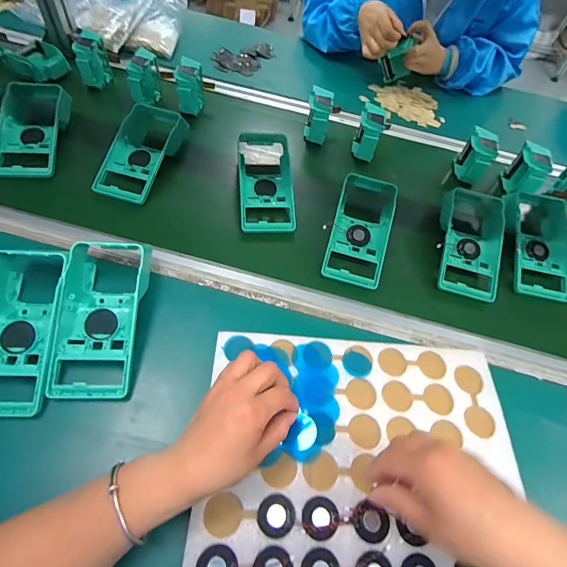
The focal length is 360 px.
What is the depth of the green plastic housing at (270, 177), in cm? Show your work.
Opposite edges: (262, 132), (268, 233)
True size ~ 15.5 cm
Apparent size = sqrt((268 - 262)**2 + (233 - 132)**2) = 101 px
Distance from the camera = focal length * true size / apparent size = 360 * 15.5 / 101 = 55.2 cm
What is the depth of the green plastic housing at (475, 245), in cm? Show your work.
Opposite edges: (475, 191), (462, 296)
True size ~ 16.0 cm
Apparent size = sqrt((475 - 462)**2 + (296 - 191)**2) = 106 px
Distance from the camera = focal length * true size / apparent size = 360 * 16.0 / 106 = 54.3 cm
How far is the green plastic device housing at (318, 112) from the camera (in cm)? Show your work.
Opposite edges: (323, 88), (312, 143)
True size ~ 10.1 cm
Apparent size = sqrt((323 - 312)**2 + (143 - 88)**2) = 56 px
Distance from the camera = focal length * true size / apparent size = 360 * 10.1 / 56 = 64.9 cm
